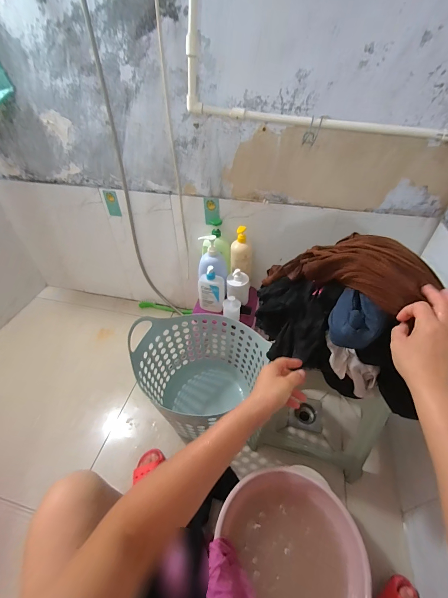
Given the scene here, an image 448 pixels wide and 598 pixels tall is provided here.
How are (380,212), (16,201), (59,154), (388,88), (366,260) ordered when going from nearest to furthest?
1. (366,260)
2. (388,88)
3. (380,212)
4. (59,154)
5. (16,201)

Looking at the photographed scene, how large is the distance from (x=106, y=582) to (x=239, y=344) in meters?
0.793

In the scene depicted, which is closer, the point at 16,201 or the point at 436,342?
the point at 436,342

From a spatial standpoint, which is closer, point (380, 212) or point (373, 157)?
point (373, 157)

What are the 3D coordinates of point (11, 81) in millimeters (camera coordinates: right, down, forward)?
(-665, -680, 858)

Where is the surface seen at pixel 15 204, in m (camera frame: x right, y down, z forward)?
(-0.950, -0.428, 1.245)

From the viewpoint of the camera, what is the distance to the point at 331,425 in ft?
3.364

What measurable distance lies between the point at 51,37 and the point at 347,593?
161.1 cm

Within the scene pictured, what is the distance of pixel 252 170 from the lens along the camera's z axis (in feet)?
2.971

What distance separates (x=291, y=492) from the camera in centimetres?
78.9

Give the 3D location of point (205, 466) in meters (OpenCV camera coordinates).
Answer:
(-0.025, 0.226, 0.369)

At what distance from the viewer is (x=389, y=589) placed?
0.692 metres

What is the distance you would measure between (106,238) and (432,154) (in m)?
1.278

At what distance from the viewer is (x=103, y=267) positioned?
60.03 inches

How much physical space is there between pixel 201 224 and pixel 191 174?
0.191 m

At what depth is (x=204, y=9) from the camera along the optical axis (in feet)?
2.203

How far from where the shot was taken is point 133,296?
1.496m

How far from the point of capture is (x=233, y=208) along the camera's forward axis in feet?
3.304

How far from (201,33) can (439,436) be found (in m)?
0.970

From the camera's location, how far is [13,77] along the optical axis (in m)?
0.854

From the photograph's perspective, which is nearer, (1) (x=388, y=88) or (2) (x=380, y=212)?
(1) (x=388, y=88)

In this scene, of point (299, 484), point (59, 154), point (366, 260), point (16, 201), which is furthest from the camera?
point (16, 201)

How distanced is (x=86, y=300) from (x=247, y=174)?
1.173m
